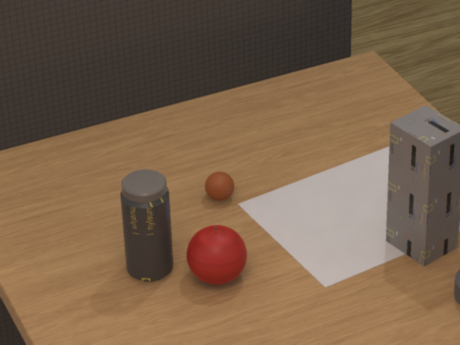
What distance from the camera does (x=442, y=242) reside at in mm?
2141

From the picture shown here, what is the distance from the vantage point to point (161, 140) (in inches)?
94.91

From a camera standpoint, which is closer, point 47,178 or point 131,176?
point 131,176

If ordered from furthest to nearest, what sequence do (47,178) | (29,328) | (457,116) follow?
(457,116) > (47,178) > (29,328)

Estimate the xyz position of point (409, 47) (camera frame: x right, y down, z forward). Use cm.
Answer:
(48.1, -33.7, 420.8)

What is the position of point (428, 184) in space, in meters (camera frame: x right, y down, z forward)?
(0.260, 0.016, 2.060)

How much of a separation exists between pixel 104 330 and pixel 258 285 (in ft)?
0.721

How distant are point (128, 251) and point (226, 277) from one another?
0.451ft

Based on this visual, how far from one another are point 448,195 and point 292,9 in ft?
2.076

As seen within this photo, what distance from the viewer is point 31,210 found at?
7.449 feet

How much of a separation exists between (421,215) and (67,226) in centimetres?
50.8

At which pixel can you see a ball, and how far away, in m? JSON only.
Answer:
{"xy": [219, 186], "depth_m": 2.250}

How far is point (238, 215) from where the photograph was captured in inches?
88.52

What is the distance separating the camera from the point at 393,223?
7.077 ft

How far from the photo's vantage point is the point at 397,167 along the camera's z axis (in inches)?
82.63

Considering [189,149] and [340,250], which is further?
[189,149]

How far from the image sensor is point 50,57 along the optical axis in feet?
8.099

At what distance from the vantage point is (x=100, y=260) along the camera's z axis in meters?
2.171
